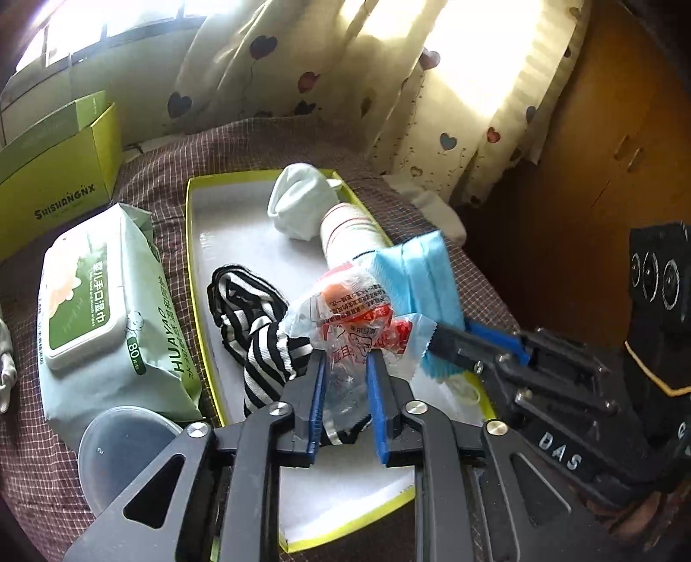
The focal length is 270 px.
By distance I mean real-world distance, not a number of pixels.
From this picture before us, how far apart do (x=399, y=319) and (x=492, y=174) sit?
0.80 metres

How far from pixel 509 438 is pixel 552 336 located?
0.340ft

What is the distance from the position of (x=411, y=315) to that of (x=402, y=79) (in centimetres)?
48.8

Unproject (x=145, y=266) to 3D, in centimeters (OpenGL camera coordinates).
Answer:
(-12.2, 1.4, -13.0)

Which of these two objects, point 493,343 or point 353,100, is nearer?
point 493,343

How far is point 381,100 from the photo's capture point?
16.99 inches

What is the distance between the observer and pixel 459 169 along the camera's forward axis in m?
0.64

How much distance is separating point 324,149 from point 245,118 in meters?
0.19

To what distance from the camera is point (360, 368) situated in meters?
0.12

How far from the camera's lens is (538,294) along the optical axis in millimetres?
743

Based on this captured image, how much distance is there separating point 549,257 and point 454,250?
2.183ft

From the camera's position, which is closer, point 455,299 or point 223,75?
point 455,299

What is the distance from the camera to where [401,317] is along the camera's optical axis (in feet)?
0.44

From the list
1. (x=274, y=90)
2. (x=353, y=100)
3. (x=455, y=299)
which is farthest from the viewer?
(x=353, y=100)

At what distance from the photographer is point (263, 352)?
12.7 cm

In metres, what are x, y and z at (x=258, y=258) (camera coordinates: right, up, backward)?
(-0.069, 0.026, -0.208)

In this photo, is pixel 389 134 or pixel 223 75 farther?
pixel 389 134

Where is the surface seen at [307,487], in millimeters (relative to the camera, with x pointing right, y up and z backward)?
(-21, -114, -121)

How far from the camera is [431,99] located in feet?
1.68

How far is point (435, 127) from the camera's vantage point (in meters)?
0.57

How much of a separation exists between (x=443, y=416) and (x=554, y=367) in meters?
0.08

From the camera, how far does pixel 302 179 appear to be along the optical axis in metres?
0.22

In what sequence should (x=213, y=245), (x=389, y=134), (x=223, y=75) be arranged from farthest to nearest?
(x=389, y=134) > (x=223, y=75) > (x=213, y=245)
